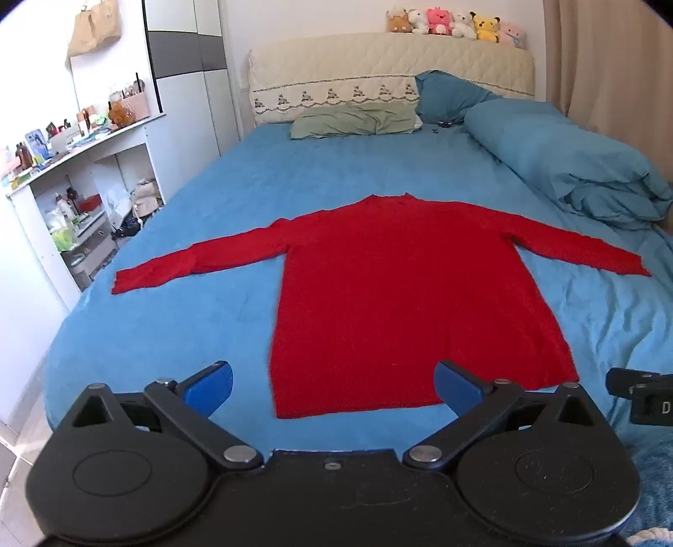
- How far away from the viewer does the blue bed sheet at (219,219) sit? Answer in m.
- 0.764 metres.
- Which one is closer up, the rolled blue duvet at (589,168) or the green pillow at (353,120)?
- The rolled blue duvet.
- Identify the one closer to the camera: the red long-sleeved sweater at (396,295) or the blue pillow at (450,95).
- The red long-sleeved sweater.
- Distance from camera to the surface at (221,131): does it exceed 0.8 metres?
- Yes.
